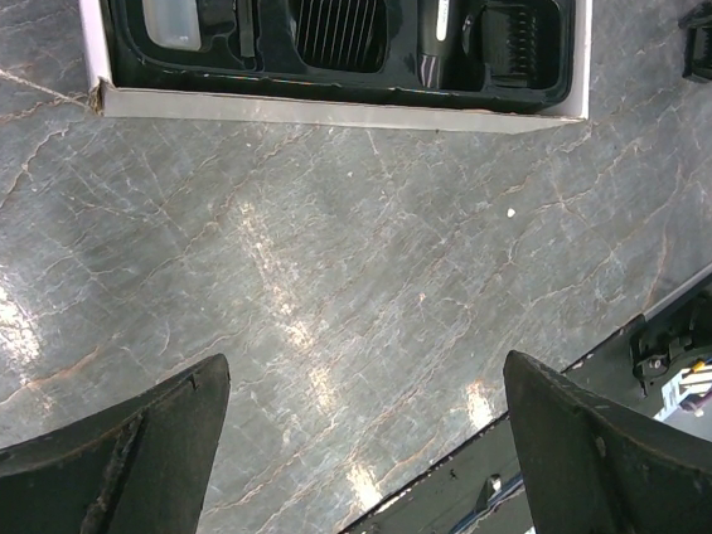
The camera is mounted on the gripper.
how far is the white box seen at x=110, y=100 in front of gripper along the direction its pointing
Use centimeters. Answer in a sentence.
Projected onto the approach axis, the distance from the fingertips to the white box seen at x=110, y=100 comes to 11 cm.
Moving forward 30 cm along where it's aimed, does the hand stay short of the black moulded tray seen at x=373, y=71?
nope
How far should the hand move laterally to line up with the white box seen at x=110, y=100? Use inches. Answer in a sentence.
Measured sideways from the fingers, the position of the white box seen at x=110, y=100 is 4 in to the left.
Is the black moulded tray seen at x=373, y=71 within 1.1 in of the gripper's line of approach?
yep
